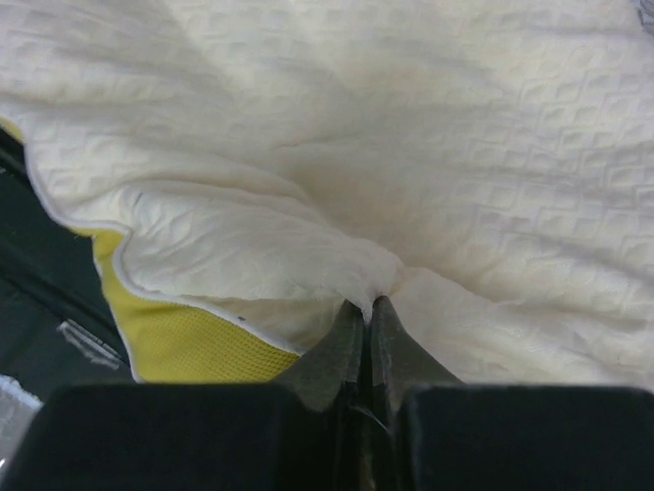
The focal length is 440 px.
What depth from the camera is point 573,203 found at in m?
0.207

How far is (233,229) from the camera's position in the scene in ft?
0.547

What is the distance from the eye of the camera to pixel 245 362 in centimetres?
14.9

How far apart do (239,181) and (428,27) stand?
0.126 m

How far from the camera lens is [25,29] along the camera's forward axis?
0.202 metres

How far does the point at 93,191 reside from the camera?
0.188m

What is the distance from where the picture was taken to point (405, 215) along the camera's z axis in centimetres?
21.4

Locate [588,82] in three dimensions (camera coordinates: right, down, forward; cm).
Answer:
(13.3, -8.4, 21.3)

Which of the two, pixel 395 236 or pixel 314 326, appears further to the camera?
pixel 395 236

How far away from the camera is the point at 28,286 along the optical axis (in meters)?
0.315

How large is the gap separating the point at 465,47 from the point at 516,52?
0.086ft

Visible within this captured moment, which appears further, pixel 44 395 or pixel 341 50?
pixel 44 395

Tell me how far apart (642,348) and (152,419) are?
213 millimetres

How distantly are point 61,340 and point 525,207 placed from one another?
1.016ft

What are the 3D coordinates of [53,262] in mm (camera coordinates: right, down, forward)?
(-181, 11, 312)

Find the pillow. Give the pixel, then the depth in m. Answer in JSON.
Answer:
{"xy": [445, 153], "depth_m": 0.221}

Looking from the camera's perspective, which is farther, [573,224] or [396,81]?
[396,81]

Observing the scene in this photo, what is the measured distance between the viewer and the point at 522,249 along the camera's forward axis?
199 millimetres
